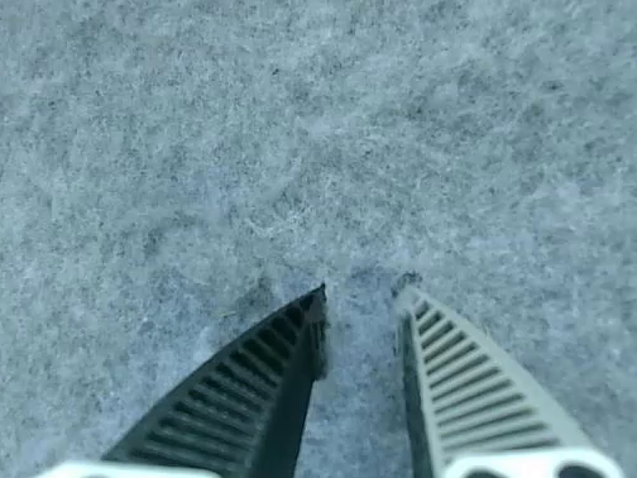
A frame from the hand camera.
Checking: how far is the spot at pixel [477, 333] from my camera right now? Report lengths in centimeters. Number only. 10.6
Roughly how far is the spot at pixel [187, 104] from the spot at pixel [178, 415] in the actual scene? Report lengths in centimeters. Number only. 8.9
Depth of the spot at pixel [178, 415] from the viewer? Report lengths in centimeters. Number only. 8.9
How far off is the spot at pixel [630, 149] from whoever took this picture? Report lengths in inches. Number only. 4.2
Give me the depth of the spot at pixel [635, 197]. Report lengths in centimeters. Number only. 10.6
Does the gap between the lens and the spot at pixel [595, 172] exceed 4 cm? yes
